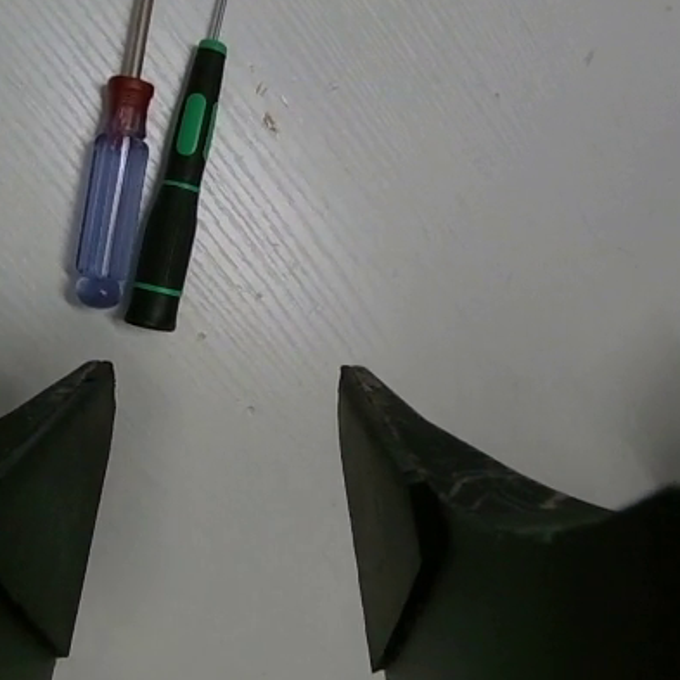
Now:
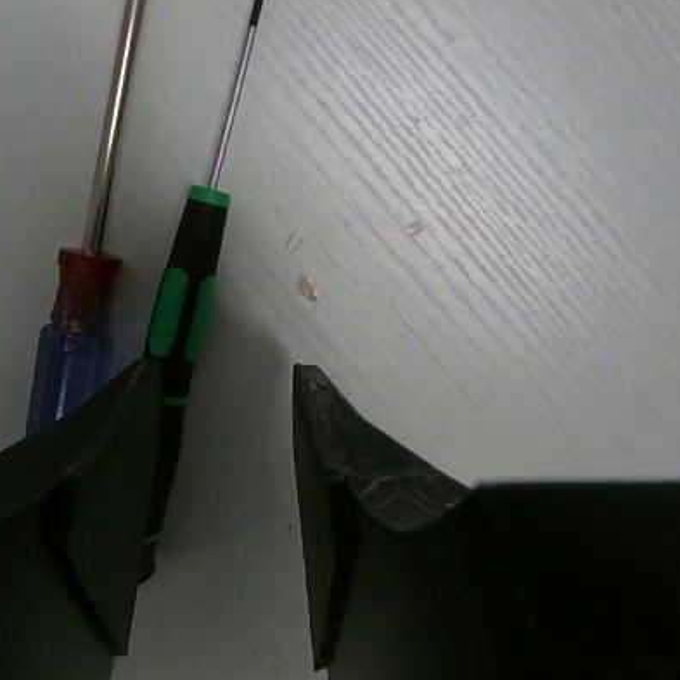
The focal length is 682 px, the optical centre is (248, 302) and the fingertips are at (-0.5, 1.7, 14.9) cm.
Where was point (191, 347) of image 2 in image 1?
[206, 151]
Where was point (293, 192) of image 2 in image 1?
[261, 54]
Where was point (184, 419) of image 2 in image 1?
[198, 202]
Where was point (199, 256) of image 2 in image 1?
[209, 87]
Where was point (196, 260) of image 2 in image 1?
[208, 89]
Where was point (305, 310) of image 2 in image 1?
[270, 136]
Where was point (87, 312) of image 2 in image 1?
[135, 121]
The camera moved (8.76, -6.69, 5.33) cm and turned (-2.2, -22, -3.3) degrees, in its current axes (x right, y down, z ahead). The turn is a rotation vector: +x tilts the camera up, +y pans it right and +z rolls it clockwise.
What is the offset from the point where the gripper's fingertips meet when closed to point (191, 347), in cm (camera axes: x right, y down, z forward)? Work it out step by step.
Same point in image 1: (206, 151)
Lens distortion: small
Without the rotation = (206, 151) rotated by (2.2, 22, 3.3) degrees = (487, 119)
Shift in x = 487 - 191 = 296 px
Pixels from centre = 487 - 248 = 239 px
Depth = (focal length · move right - pixels from centre · move ahead) / shift = (682 · 8.76 - 239 · 5.33) / 296 = (5974.32 - 1273.87) / 296 = 4700.45 / 296 = 15.9 cm
Right of the camera = (x - centre x) · depth / focal length = (191 - 248) · 15.9 / 682 = -1.3 cm
Down from the camera = (y - centre y) · depth / focal length = (347 - 302) · 15.9 / 682 = 1.0 cm
Offset = (right, down, depth) - fingertips = (-1.3, 1.0, 15.9) - (-0.5, 1.7, 14.9) = (-0.8, -0.7, 1.0) cm
Between the fingers? maybe
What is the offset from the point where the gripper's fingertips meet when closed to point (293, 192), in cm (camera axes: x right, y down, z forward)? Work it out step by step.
Same point in image 1: (261, 54)
Lens distortion: small
Without the rotation = (261, 54) rotated by (2.2, 22, 3.3) degrees = (559, 9)
Shift in x = 559 - 293 = 266 px
Pixels from centre = 559 - 248 = 311 px
Depth = (focal length · move right - pixels from centre · move ahead) / shift = (682 · 8.76 - 311 · 5.33) / 266 = (5974.32 - 1657.63) / 266 = 4316.69 / 266 = 16.2 cm
Right of the camera = (x - centre x) · depth / focal length = (293 - 248) · 16.2 / 682 = 1.1 cm
Down from the camera = (y - centre y) · depth / focal length = (192 - 302) · 16.2 / 682 = -2.6 cm
Offset = (right, down, depth) - fingertips = (1.1, -2.6, 16.2) - (-0.5, 1.7, 14.9) = (1.6, -4.3, 1.3) cm
Between the fingers? no
